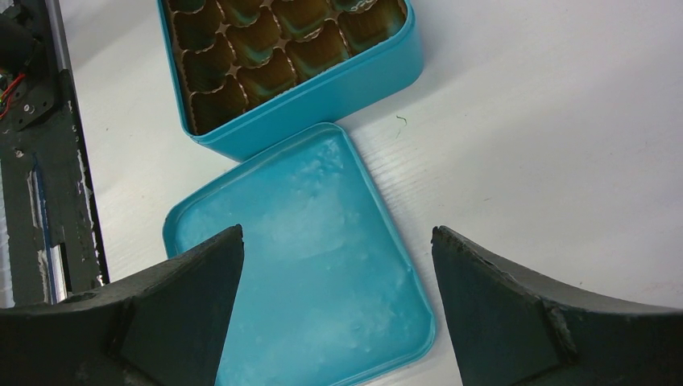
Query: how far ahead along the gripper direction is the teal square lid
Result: about 0.7 cm
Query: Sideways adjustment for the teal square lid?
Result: left 0.3 cm
